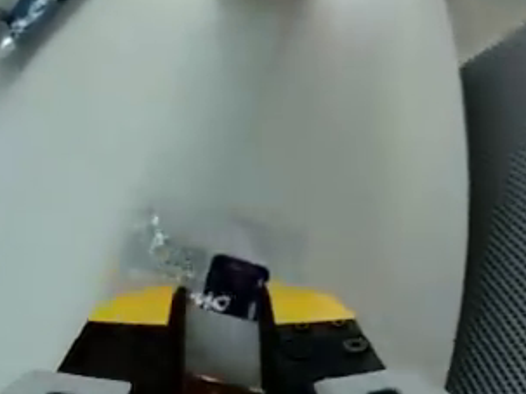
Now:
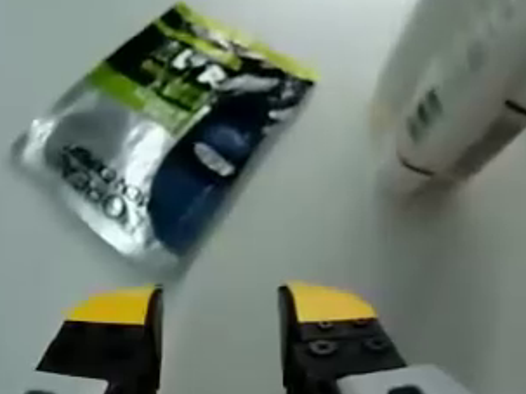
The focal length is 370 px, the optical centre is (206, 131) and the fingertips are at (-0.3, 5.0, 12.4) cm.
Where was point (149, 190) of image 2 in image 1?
[14, 12]
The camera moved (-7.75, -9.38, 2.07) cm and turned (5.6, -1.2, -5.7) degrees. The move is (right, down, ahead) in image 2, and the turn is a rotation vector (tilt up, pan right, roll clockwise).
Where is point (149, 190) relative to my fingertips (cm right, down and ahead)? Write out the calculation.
In image 1: (14, 12)
Lens distortion: too large to triangulate
Depth ~ 18.0 cm
Right of the camera = (x - centre x) * depth / focal length = (149 - 206) * 18.0 / 370 = -2.8 cm
Down from the camera = (y - centre y) * depth / focal length = (190 - 131) * 18.0 / 370 = 2.9 cm
Offset = (right, down, depth) - fingertips = (-2.8, 2.9, 18.0) - (-0.3, 5.0, 12.4) = (-2.5, -2.1, 5.6) cm
Between the fingers? no
